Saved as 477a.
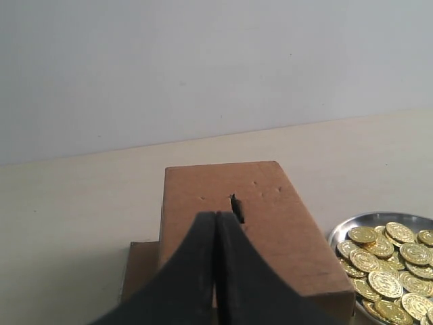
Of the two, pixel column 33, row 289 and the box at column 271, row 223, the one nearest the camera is the box at column 271, row 223.
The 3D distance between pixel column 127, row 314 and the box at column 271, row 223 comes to 9 inches.
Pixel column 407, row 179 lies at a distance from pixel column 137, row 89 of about 19 inches.
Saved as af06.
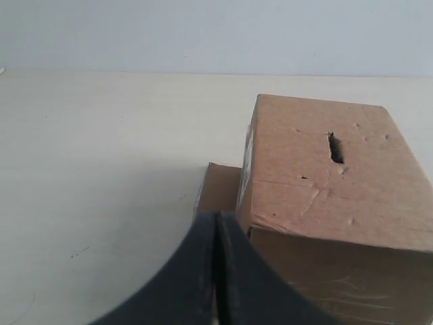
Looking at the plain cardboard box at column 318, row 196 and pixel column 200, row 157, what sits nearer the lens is the plain cardboard box at column 318, row 196.
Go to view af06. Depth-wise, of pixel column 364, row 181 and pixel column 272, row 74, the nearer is pixel column 364, row 181.
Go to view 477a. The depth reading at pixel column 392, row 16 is 28 inches.
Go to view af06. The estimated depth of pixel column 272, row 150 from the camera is 11 inches.
